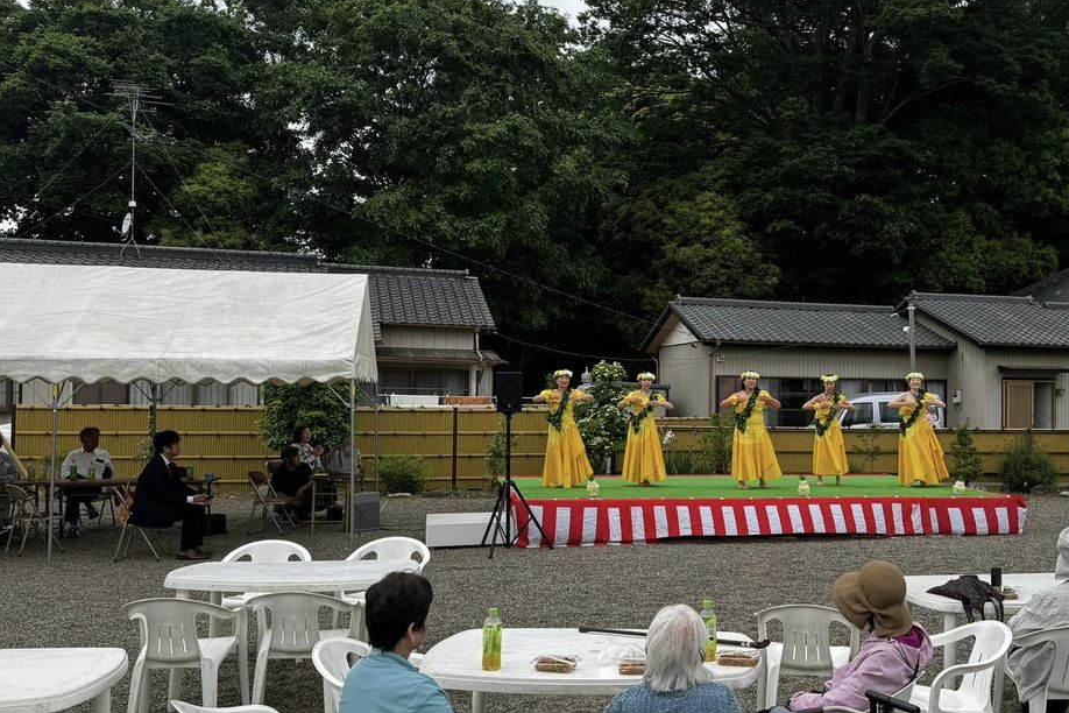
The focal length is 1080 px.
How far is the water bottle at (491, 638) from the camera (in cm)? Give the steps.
Edge pixels: (492, 606), (491, 671)
Actual span ≈ 24.8 cm
Span in pixels = √((492 − 491)² + (671 − 606)²) = 65 px
Distance = focal length × actual span / span in pixels = 1080 × 24.8 / 65 = 412.1 cm
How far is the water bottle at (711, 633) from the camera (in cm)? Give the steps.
Edge pixels: (707, 597), (714, 660)
Actual span ≈ 25.6 cm
Span in pixels = √((714 − 707)² + (660 − 597)²) = 63 px
Distance = focal length × actual span / span in pixels = 1080 × 25.6 / 63 = 438.9 cm
